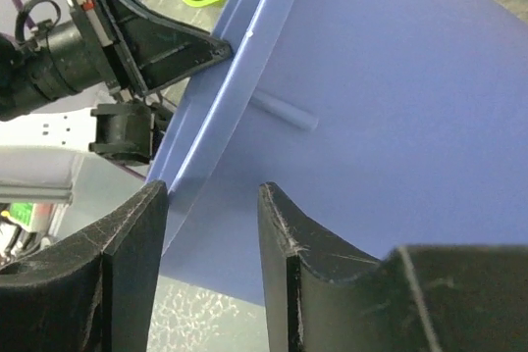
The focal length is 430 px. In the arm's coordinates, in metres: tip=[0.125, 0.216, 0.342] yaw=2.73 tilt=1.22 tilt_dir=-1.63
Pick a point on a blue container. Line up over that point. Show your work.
Blue container: pixel (440, 134)
Where the gripper would land: (213, 188)
Gap right in the picture ≈ 0.055 m
Gap up in the picture ≈ 0.021 m
Picture right, in the arm's axes = (cos(yaw), sin(yaw)) = (cos(2.73), sin(2.73)) = (-0.916, 0.400)
Picture up, in the arm's axes = (-sin(yaw), cos(yaw)) = (-0.400, -0.916)
Move = gap right · picture right + gap up · picture up = 0.055 · (-0.916, 0.400) + 0.021 · (-0.400, -0.916) = (-0.059, 0.003) m
Goal = tip + move = (0.125, 0.216) + (-0.059, 0.003) = (0.066, 0.219) m
Distance to move = √((-0.059)² + 0.003²) = 0.059 m
Already lined up (within 0.02 m)? 0.059 ≥ 0.02, so no
